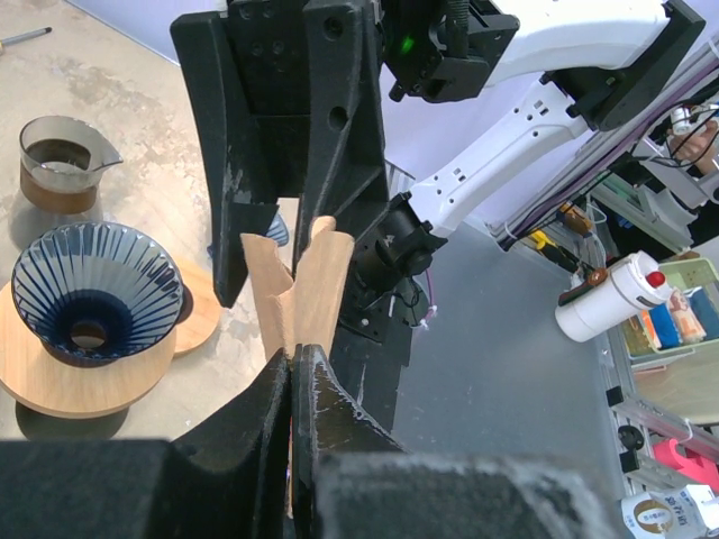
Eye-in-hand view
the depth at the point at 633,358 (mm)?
1228
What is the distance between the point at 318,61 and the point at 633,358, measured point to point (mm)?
1287
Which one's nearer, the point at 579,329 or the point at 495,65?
point at 495,65
